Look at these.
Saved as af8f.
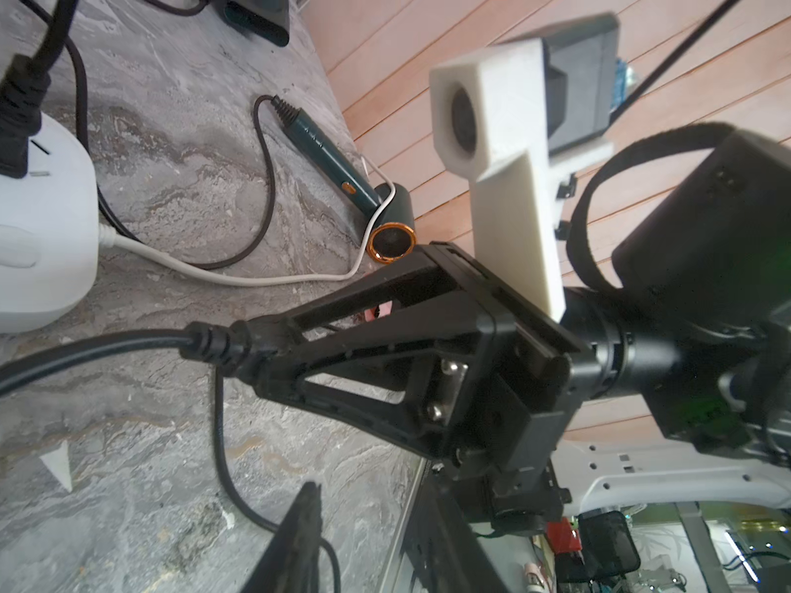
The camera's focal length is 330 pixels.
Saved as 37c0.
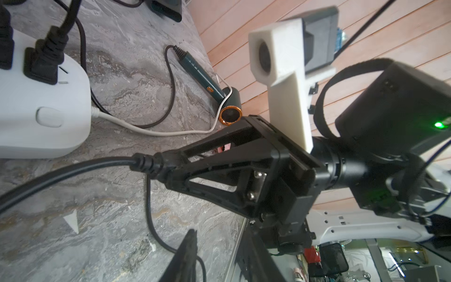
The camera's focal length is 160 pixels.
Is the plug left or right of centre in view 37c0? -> Left
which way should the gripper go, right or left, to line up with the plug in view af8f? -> Left
